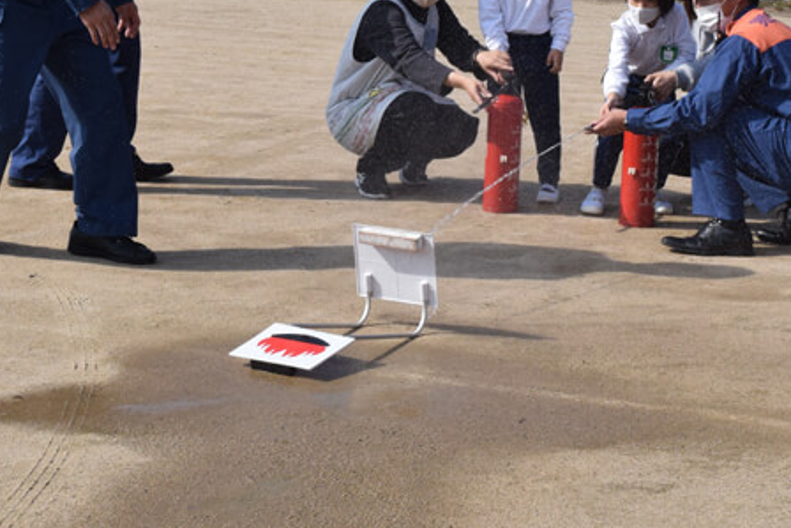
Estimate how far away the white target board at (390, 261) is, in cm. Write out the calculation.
Opposite edges: (395, 228), (395, 303)
Physical span ≈ 25.5 cm
Span in the image = 303 - 228 = 75 px
Focal length ≈ 1430 px
Distance from the camera = focal length · physical span / span in the image = 1430 · 25.5 / 75 = 486.2 cm
